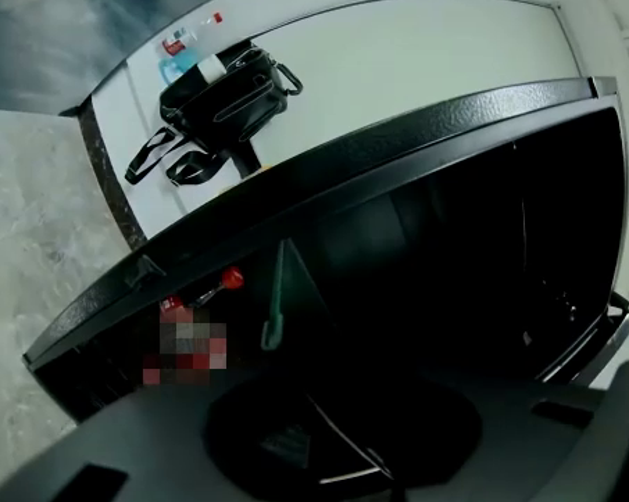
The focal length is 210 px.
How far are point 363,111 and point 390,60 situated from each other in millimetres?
245

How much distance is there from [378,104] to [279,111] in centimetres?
35.1

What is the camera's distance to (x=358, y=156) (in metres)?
0.088

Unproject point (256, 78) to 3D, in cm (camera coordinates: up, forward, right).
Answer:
(42.9, 42.7, -15.3)

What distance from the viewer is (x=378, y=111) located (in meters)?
0.644

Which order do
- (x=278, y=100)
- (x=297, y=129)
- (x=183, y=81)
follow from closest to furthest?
1. (x=183, y=81)
2. (x=278, y=100)
3. (x=297, y=129)

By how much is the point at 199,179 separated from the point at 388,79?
2.382 ft

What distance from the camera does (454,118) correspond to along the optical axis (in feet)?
0.264

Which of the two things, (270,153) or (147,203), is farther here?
(270,153)

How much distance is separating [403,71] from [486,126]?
821mm

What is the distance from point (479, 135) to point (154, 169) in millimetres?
728

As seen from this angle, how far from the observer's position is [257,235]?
0.101m

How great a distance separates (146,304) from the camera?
0.117m

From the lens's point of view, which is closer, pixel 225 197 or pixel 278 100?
pixel 225 197

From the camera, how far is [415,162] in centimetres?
8.9

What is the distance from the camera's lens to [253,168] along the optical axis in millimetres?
756

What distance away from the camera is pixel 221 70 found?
402 mm

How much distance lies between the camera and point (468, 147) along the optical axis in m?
0.086

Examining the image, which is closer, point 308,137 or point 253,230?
point 253,230

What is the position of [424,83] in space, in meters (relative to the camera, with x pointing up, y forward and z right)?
(0.636, 0.599, 0.405)

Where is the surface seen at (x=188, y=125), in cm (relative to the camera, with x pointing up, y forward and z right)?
(32.0, 45.1, -33.0)

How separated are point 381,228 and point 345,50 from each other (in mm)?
689

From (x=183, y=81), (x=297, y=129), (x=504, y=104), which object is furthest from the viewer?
(x=297, y=129)
